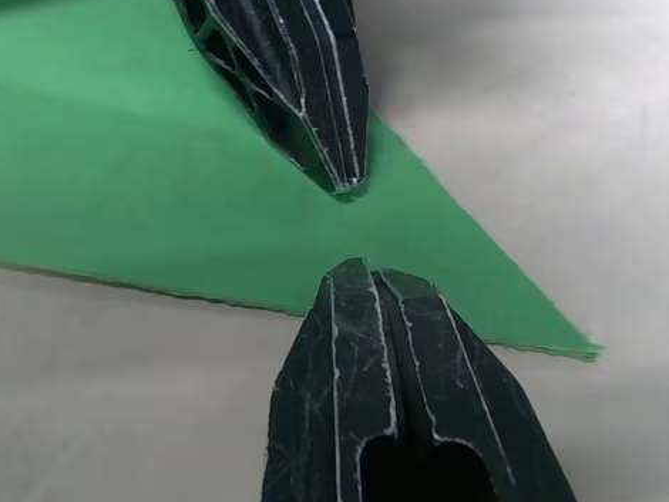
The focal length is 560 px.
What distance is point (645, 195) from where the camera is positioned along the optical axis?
140 mm

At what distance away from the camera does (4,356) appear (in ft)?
0.308

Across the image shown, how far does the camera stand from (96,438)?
0.307ft

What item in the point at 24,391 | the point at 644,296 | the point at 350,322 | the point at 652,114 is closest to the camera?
the point at 350,322

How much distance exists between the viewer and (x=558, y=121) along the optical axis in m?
0.147

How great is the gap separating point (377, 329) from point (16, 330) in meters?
0.065

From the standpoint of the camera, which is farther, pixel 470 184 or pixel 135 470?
pixel 470 184

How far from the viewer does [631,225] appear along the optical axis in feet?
0.441

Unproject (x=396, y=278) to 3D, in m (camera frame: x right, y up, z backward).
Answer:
(0.009, -0.004, -0.085)

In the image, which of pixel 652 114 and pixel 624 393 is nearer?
pixel 624 393

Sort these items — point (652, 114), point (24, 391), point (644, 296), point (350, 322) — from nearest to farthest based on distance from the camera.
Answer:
point (350, 322) → point (24, 391) → point (644, 296) → point (652, 114)

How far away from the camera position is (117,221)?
106 millimetres

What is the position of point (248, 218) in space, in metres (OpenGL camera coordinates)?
(-0.017, 0.007, -0.112)

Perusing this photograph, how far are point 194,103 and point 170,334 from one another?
0.170 ft

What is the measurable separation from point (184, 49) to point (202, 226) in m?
0.046

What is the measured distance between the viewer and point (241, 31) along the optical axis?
101 millimetres

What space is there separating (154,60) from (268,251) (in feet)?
0.174

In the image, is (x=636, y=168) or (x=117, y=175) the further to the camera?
(x=636, y=168)

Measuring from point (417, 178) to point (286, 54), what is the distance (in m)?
0.040

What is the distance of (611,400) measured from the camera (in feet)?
0.364

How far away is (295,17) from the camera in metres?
0.104

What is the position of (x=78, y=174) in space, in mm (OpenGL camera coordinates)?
(-50, 15, -109)

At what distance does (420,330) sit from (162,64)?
89mm
